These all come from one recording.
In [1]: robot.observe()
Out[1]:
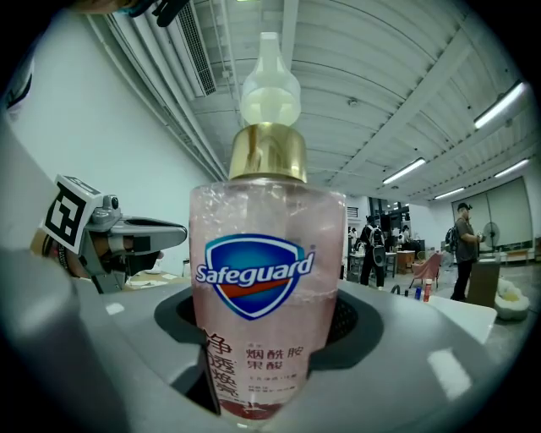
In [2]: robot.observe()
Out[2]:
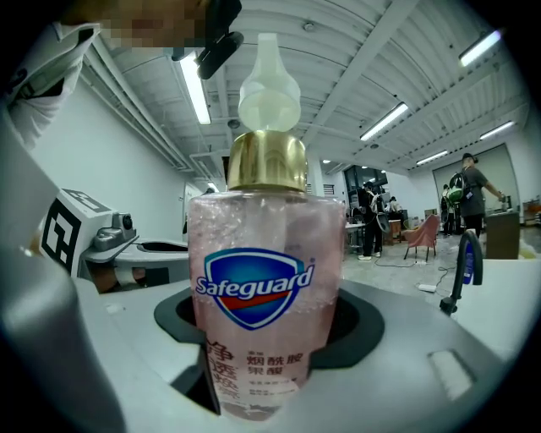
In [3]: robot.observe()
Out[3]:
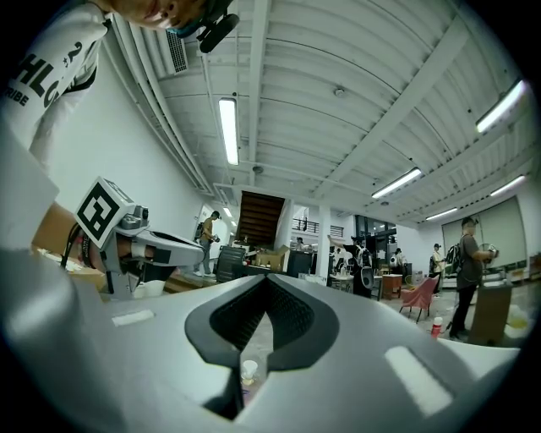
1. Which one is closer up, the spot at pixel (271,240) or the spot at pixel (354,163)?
the spot at pixel (354,163)
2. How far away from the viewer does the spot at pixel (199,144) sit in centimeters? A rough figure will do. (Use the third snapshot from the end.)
176 centimeters
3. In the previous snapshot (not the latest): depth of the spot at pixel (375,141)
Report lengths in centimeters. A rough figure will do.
236 centimeters
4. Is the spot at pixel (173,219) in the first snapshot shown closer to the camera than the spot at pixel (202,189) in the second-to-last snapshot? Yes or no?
yes
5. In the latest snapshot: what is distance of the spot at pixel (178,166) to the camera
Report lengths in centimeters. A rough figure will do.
227 centimeters
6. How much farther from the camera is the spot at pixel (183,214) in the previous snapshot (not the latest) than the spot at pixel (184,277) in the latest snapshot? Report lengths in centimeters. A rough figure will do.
102 centimeters
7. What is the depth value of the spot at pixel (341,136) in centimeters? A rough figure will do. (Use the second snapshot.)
248 centimeters
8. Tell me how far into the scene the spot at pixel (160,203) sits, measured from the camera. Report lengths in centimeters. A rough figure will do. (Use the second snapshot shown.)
225 centimeters
